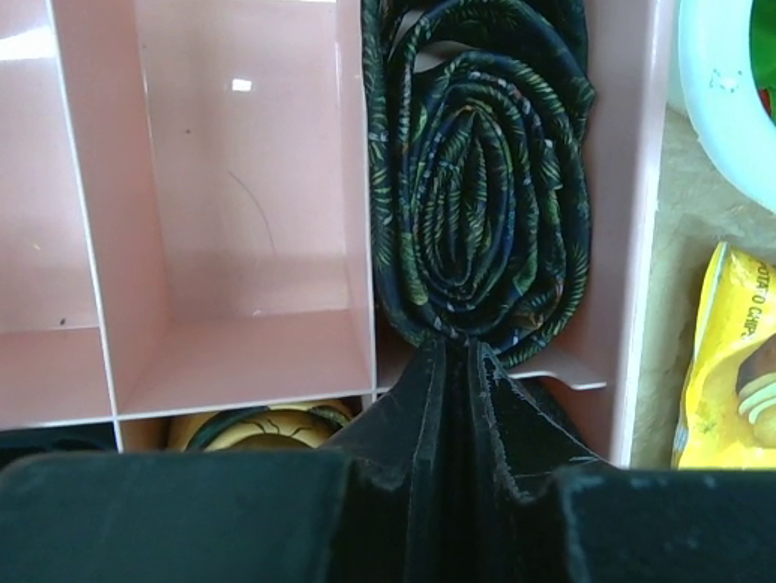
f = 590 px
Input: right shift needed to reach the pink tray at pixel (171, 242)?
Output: No.
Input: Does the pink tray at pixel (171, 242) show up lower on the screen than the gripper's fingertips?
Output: No.
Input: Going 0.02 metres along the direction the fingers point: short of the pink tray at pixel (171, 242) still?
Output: Yes.
